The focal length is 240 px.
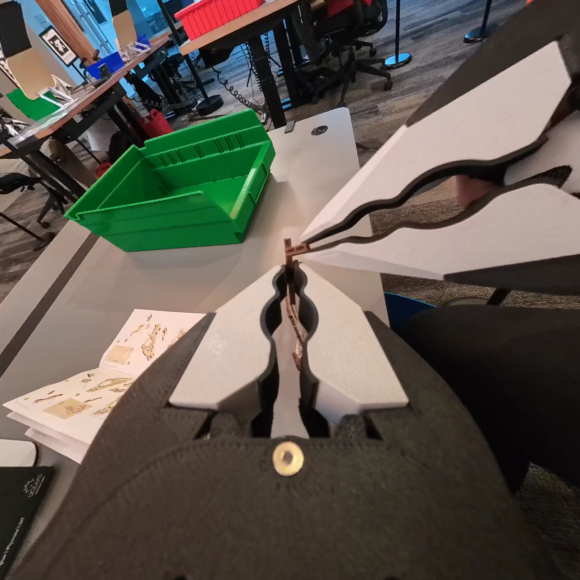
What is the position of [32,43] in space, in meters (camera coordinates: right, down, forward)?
(-4.452, -4.270, 4.207)

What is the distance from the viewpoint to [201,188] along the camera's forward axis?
1.689 ft

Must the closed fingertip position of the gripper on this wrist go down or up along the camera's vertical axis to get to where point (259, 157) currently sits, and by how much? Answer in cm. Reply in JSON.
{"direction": "up", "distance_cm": 20.4}

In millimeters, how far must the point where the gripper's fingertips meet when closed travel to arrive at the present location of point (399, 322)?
638

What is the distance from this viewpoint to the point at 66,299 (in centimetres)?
44.2

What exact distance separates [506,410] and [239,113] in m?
0.55

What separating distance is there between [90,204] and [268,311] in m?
0.49

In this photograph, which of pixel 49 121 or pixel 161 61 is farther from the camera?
pixel 161 61

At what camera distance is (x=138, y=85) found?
3.12 metres

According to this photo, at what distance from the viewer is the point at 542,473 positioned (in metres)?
0.60

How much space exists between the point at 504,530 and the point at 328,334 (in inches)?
2.16

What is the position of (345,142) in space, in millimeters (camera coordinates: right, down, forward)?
(100, -267, 441)

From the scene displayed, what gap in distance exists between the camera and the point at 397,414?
2.40 inches

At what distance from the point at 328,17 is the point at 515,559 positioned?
2.65 meters

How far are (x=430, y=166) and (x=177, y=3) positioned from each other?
708.3cm

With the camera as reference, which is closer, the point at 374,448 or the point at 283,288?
the point at 374,448

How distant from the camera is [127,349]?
0.32 metres

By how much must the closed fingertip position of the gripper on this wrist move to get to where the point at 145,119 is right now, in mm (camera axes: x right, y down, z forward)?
(-1715, -2004, 2729)

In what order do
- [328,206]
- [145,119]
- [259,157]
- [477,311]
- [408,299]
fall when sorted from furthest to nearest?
[145,119] → [408,299] → [259,157] → [477,311] → [328,206]

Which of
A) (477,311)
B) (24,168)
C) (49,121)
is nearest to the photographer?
(477,311)

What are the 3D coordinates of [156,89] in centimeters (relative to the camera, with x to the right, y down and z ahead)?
(-204.4, -308.4, 373.8)

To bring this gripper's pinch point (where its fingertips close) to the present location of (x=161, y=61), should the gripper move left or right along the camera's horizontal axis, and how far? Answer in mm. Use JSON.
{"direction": "left", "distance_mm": 1552}

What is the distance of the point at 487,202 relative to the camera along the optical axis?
85 millimetres

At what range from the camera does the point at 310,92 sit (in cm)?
235.1

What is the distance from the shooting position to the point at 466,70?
80mm

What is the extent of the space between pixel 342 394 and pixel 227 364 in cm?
3.4

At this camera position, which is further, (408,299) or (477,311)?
(408,299)
